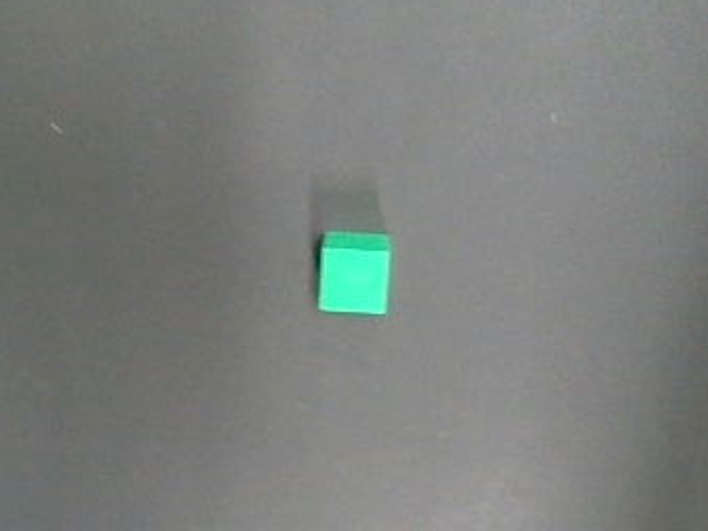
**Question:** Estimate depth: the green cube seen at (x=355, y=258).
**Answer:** 430 millimetres

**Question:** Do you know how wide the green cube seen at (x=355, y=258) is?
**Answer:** 36 millimetres

